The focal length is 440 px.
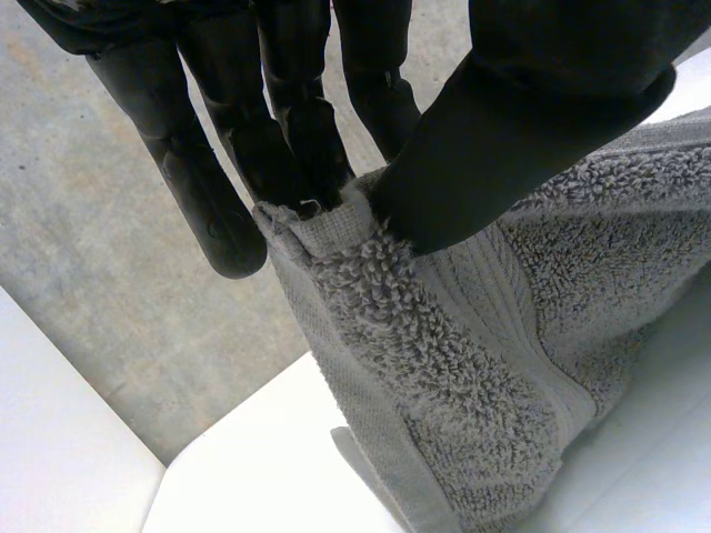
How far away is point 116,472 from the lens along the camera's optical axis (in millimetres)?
558

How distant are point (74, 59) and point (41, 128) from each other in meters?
0.11

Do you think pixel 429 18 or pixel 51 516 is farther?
pixel 429 18

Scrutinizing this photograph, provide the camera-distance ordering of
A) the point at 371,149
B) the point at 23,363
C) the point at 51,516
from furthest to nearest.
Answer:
the point at 371,149, the point at 23,363, the point at 51,516

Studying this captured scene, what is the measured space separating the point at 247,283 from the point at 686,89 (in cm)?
78.6

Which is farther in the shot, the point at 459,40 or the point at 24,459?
the point at 459,40

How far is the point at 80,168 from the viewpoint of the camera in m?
0.62

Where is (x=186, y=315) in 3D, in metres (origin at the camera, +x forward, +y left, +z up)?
(0.673, 0.264, -0.071)

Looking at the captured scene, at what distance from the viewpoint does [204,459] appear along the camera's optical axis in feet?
1.92

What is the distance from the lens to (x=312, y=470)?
1.400 ft

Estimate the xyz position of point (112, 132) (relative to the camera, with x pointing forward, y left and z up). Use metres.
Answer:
(0.629, 0.355, 0.200)

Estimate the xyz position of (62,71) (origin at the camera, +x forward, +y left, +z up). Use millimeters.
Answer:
(608, 413, 280)

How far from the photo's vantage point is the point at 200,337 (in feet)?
2.23

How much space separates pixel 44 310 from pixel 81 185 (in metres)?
0.19

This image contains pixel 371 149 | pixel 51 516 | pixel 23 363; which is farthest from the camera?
pixel 371 149

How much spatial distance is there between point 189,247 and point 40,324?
236 mm

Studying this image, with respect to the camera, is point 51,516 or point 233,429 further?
point 233,429

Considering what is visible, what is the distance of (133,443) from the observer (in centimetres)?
63.8

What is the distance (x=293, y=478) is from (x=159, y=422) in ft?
1.13

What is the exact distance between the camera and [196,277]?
672 millimetres

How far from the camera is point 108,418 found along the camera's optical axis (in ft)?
2.05

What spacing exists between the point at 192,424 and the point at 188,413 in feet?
0.06

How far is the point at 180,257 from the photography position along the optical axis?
2.181 feet
